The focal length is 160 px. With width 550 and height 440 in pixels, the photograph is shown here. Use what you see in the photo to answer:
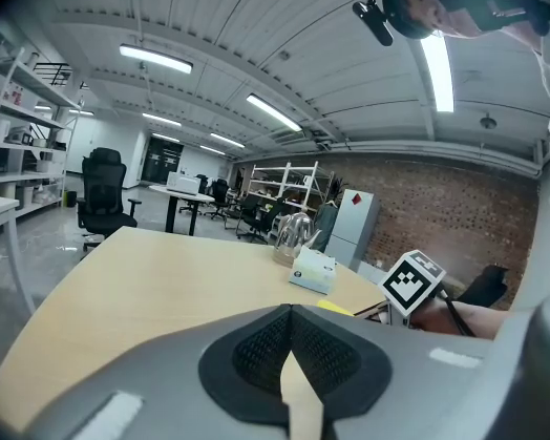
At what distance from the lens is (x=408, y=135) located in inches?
83.58

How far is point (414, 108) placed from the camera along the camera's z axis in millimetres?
1502

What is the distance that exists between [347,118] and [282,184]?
202.9cm

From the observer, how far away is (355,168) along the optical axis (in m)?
3.015

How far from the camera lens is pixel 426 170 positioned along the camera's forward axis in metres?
1.905

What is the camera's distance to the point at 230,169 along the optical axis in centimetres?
555.0

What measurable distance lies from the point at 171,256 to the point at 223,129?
5201 millimetres

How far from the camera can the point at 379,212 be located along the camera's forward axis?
2517 millimetres

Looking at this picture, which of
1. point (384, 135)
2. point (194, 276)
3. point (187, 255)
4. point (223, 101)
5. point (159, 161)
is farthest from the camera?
point (159, 161)

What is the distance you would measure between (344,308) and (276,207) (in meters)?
2.943

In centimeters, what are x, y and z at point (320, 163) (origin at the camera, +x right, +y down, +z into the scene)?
(112.9, -144.0, 376.8)

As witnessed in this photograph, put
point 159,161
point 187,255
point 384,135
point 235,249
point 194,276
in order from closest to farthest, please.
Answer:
1. point 194,276
2. point 187,255
3. point 235,249
4. point 384,135
5. point 159,161

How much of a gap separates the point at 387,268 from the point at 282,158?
14.150 feet

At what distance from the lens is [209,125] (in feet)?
14.418

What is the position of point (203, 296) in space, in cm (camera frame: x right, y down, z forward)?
(-15.7, 16.3, 30.5)

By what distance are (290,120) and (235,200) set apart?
9.412 ft

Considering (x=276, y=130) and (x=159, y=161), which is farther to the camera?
(x=159, y=161)

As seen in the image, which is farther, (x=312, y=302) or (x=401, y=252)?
(x=401, y=252)

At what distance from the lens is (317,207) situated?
361.7cm

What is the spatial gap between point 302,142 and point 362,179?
5.790ft

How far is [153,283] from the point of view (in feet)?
0.950

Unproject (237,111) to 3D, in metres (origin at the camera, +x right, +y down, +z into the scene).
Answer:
(-0.933, -2.625, 3.432)

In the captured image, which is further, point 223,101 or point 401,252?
point 223,101
